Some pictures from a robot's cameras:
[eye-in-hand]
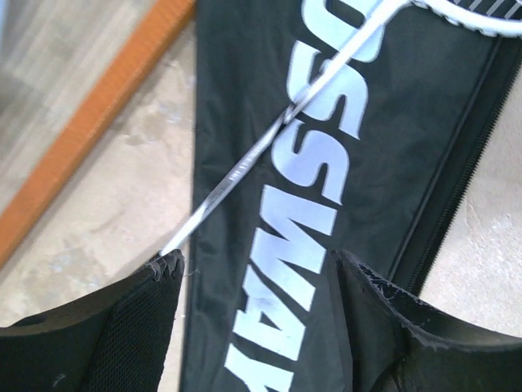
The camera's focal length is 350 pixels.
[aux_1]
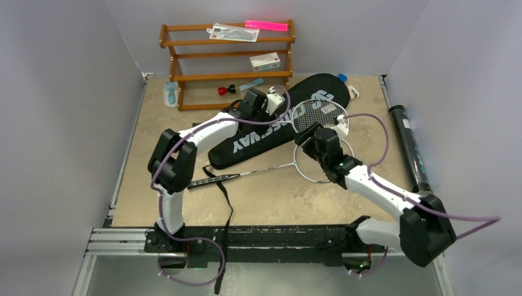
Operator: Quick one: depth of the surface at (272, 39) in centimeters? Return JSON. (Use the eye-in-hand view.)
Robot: {"result_cm": 20.1}
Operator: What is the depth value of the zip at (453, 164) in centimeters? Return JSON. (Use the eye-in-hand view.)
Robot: {"result_cm": 19.5}
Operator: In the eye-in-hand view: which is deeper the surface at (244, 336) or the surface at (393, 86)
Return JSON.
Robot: {"result": "surface at (244, 336)"}
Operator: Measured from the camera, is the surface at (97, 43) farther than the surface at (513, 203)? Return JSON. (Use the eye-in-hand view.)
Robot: {"result": true}
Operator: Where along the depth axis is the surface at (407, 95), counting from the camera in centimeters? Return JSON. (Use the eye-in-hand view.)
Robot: {"result_cm": 19.7}
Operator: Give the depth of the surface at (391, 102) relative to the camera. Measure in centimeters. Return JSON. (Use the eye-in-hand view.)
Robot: {"result_cm": 20.0}
